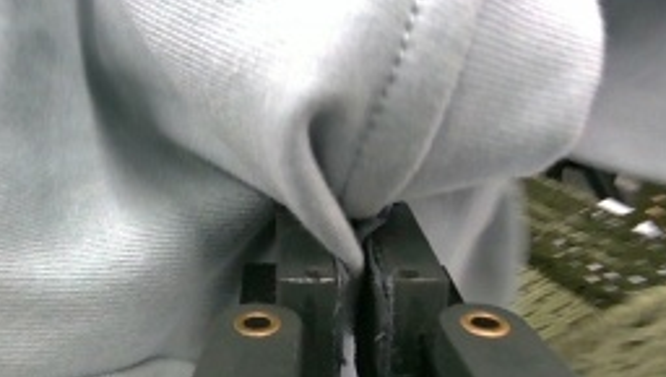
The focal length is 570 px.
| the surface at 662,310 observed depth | 0.209 m |
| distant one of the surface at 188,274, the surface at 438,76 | the surface at 188,274 |
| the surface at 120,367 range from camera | 0.096 m |
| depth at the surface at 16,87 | 0.097 m |
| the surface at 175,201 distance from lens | 0.110 m |
